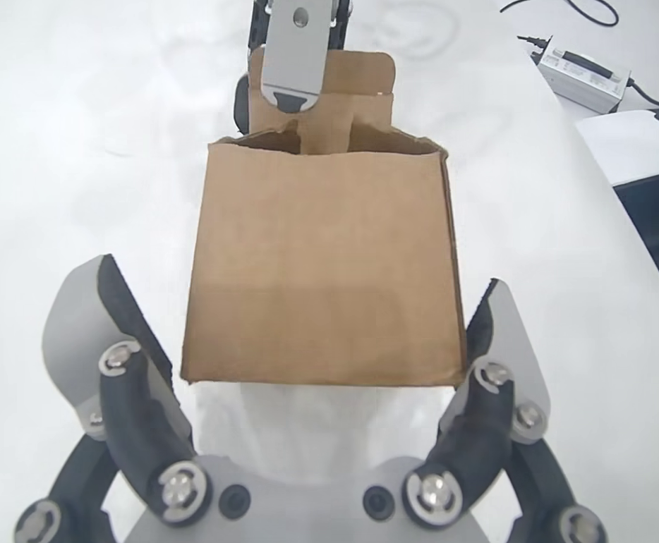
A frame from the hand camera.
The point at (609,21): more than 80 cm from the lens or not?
yes

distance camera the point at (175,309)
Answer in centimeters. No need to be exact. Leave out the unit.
18

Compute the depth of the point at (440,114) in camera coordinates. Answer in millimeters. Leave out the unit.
228

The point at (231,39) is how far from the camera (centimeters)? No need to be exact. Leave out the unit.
24

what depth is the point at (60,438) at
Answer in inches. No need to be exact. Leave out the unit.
6

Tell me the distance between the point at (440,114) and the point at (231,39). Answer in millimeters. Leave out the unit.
164

